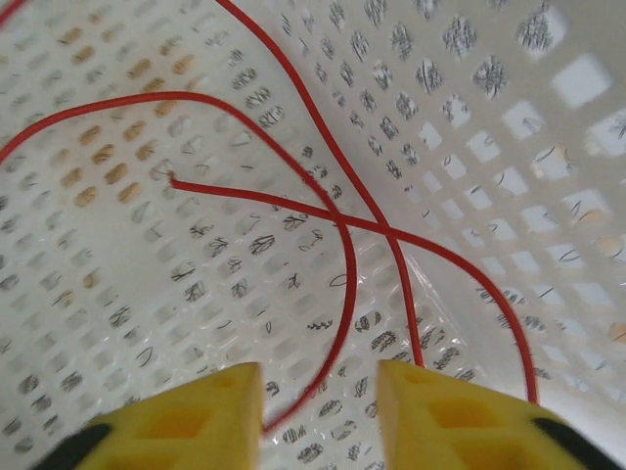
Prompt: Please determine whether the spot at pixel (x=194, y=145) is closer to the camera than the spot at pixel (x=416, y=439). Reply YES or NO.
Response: NO

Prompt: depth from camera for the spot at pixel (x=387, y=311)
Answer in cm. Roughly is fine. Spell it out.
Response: fourteen centimetres

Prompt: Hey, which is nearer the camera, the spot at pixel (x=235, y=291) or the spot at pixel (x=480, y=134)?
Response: the spot at pixel (x=480, y=134)

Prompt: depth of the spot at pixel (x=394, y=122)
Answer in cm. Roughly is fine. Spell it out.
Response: eleven centimetres

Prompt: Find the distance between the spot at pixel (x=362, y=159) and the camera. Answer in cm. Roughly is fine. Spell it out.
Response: fourteen centimetres

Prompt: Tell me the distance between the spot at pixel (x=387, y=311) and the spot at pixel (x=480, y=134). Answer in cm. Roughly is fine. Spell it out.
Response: eight centimetres

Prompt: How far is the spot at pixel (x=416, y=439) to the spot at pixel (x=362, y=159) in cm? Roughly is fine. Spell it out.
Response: ten centimetres

